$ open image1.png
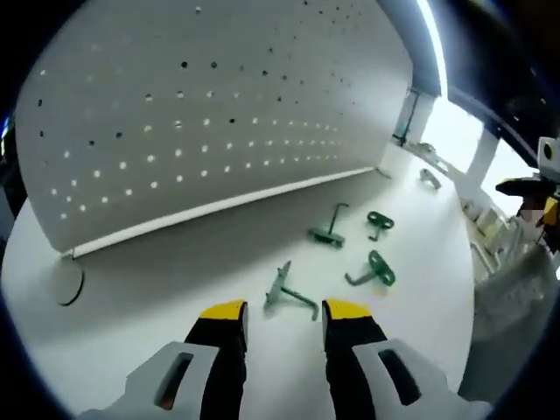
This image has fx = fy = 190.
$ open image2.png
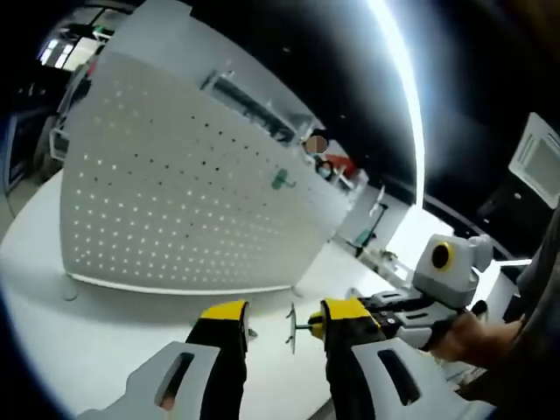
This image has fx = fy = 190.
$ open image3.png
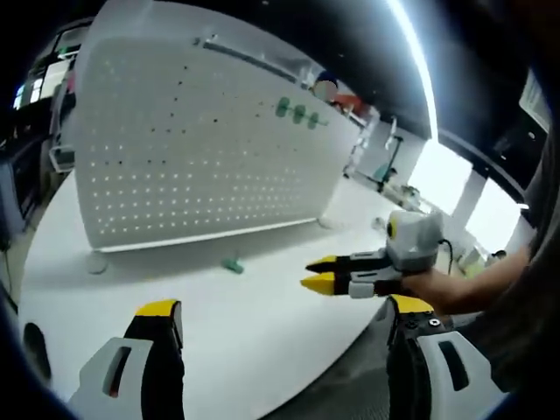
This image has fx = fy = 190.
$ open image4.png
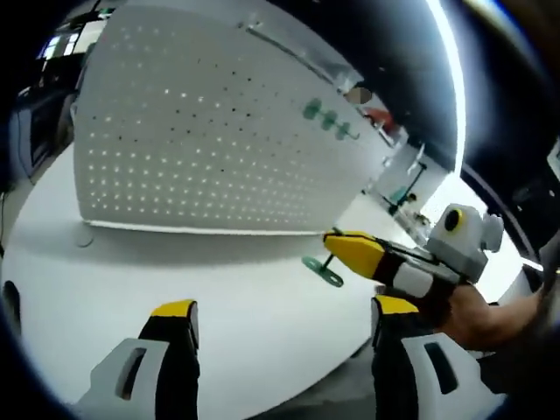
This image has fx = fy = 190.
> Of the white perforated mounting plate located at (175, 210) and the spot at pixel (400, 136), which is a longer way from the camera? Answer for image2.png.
the spot at pixel (400, 136)
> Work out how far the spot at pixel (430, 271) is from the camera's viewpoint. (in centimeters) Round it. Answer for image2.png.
around 13 cm
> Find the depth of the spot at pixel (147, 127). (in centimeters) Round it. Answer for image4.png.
around 18 cm
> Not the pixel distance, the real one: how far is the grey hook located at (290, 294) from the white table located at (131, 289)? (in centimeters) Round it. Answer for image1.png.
around 13 cm
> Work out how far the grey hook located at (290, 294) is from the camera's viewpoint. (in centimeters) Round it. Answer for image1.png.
around 14 cm
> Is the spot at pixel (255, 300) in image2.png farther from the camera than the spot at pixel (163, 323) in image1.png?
yes
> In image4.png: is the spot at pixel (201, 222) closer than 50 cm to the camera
yes
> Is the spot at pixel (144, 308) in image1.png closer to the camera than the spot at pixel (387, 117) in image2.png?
yes
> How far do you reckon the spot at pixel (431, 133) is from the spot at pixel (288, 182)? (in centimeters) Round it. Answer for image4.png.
around 466 cm
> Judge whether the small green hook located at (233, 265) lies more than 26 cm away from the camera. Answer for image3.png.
yes
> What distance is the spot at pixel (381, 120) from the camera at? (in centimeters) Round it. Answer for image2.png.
around 266 cm
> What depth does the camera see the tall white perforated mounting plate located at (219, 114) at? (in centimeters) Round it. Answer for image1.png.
around 14 cm
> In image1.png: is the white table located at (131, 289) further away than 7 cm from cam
yes
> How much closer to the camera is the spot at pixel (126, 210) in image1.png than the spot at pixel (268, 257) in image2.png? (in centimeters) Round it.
34 cm
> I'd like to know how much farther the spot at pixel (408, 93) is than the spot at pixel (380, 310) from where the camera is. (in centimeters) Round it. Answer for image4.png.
around 223 cm
